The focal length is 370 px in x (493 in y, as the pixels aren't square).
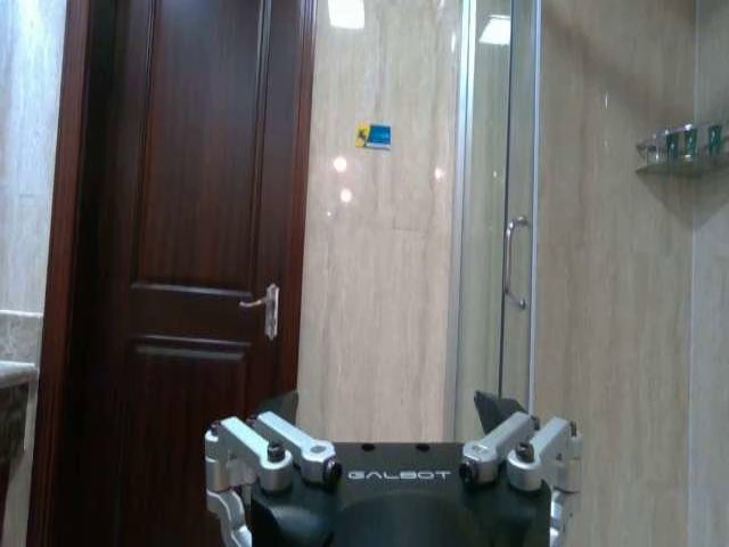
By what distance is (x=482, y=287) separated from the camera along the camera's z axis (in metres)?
1.223

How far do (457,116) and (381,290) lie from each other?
1.715 feet

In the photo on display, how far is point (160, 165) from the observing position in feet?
4.295

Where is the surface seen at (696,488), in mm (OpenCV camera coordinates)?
(1023, 498, 1151)

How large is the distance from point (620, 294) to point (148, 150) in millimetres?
1707

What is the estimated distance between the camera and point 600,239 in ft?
4.203

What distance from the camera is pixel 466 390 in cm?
119.0

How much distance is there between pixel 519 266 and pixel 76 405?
1403 millimetres

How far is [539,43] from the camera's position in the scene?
2.708 ft

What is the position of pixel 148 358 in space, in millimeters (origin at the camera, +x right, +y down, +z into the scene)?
(-769, 212, 1269)

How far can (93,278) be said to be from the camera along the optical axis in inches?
49.63

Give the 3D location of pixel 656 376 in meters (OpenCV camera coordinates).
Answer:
(0.993, 0.260, 1.269)

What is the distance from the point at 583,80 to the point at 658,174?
1.207ft

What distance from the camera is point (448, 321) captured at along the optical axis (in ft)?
4.048

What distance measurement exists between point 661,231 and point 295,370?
1.322m

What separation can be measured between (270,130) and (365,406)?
806 mm

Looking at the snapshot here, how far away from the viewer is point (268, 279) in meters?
1.306

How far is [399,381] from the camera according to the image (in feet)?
3.986
